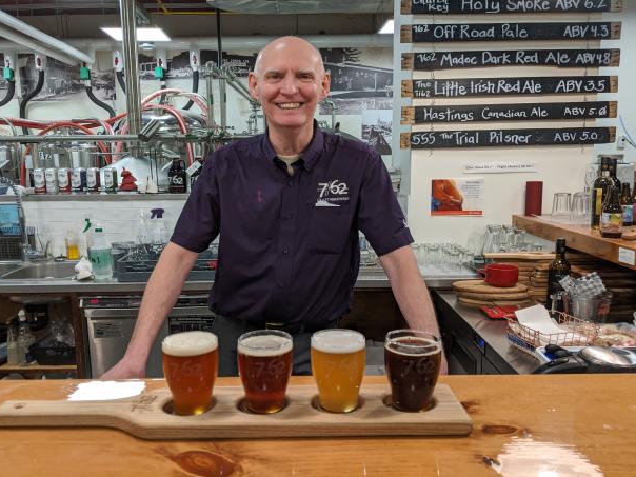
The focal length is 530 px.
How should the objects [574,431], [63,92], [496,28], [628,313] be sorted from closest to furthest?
[574,431]
[628,313]
[496,28]
[63,92]

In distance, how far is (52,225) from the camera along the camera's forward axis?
3786mm

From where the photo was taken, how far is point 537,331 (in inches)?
82.7

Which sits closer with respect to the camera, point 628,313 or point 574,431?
point 574,431

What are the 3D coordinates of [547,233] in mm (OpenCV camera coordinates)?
(1313, -30, 3098)

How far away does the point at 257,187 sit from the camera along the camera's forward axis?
6.63 feet

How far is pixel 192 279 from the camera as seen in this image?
3172mm

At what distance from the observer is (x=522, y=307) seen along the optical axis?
8.79ft

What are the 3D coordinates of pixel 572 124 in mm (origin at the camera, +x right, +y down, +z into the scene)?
(1653, -740, 3516)

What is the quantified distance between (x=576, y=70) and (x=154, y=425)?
3.53 metres

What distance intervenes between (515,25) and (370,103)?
5.10 metres

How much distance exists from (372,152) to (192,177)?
2.13 metres

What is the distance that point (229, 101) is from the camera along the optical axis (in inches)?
334

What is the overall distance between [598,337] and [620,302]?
2.25ft

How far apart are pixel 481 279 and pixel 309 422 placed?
244cm

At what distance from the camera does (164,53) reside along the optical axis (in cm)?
809

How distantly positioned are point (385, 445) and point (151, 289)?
3.82 ft

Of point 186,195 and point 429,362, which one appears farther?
point 186,195

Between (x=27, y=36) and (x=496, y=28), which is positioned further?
(x=27, y=36)

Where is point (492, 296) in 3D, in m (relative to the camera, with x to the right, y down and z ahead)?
(0.88, 0.29, 2.71)

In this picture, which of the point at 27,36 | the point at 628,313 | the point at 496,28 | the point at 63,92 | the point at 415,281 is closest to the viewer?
the point at 415,281

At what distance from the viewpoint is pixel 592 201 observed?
2.96 metres

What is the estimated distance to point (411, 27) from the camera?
131 inches
